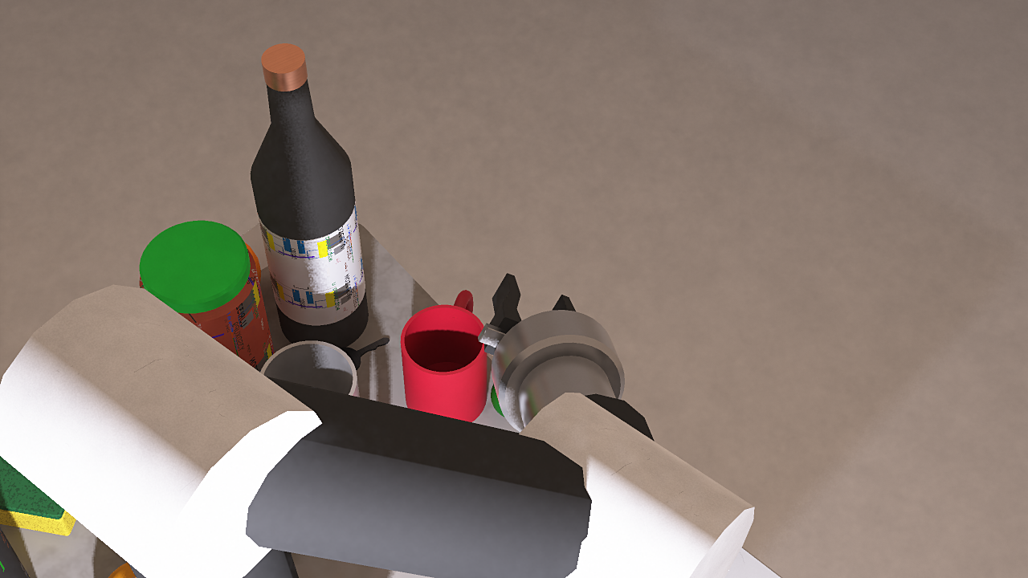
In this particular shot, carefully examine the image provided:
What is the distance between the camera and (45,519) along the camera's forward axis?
1042mm

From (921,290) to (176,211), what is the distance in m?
1.24

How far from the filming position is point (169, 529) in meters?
0.59

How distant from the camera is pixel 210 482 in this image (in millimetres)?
594

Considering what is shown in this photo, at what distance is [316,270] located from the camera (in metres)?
1.08

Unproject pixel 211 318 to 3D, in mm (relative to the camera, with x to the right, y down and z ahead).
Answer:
(-225, 22, 1029)

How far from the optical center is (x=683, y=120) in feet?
8.10

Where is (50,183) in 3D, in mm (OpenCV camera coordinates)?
(-790, -180, 2356)

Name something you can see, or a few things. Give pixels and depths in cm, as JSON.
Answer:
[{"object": "mug", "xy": [445, 351], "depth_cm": 114.6}]

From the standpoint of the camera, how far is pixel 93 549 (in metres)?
1.05

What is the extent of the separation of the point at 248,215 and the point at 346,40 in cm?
45.1

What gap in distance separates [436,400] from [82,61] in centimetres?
170.0

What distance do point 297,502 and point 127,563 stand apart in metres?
0.40

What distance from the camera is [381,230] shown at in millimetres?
2303

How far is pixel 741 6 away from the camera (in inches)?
104.61

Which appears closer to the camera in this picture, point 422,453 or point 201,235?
point 422,453

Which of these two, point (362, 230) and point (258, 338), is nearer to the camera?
point (258, 338)

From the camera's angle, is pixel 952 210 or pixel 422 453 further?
pixel 952 210
